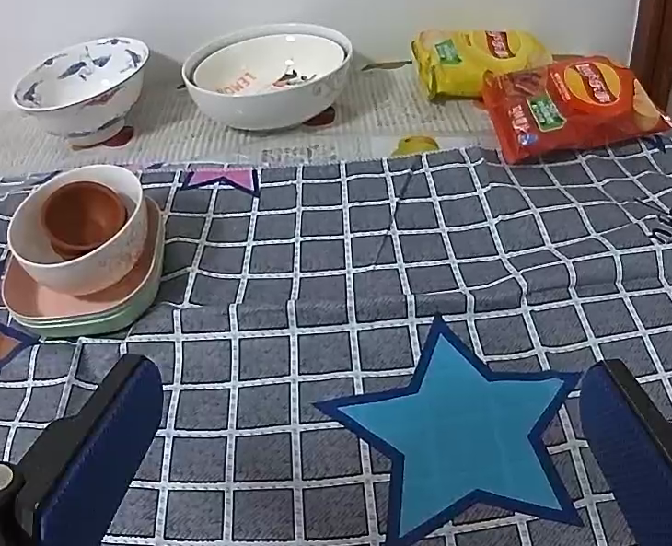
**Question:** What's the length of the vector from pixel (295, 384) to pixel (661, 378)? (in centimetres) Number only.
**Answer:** 25.7

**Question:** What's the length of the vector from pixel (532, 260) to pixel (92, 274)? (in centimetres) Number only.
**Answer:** 34.4

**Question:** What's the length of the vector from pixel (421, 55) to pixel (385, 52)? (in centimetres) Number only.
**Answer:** 9.3

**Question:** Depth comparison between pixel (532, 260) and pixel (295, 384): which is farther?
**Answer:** pixel (532, 260)

